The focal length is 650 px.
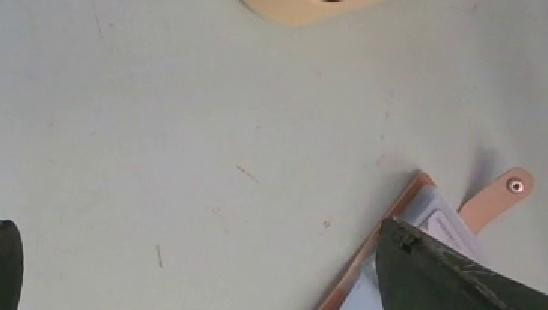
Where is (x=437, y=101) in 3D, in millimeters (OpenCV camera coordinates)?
(106, -35, 441)

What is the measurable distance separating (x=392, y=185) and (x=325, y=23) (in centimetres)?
10.7

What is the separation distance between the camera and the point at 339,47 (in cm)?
40.0

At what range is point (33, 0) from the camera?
0.294 m

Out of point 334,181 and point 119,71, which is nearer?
point 119,71

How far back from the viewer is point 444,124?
44.2 cm

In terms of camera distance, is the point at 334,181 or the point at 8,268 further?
the point at 334,181

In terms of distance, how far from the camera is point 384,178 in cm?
40.2

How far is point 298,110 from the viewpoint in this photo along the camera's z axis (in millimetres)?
373

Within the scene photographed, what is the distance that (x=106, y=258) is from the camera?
11.57 inches

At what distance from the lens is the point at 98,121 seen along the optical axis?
0.992 ft

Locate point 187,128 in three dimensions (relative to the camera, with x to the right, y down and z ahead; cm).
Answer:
(-4.5, -1.4, 33.0)

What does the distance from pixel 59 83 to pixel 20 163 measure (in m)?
0.043

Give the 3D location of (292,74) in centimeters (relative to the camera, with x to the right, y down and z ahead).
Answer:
(1.0, -4.6, 37.5)

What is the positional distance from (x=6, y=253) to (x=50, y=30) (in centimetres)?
18.9

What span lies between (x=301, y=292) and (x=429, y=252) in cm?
23.8

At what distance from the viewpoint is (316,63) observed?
387mm

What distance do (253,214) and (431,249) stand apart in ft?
0.736

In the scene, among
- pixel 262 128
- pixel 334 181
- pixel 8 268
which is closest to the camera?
pixel 8 268

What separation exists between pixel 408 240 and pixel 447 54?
0.345 metres

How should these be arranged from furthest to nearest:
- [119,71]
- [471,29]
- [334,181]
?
1. [471,29]
2. [334,181]
3. [119,71]

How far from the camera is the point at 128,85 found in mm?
315

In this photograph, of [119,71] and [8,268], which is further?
[119,71]
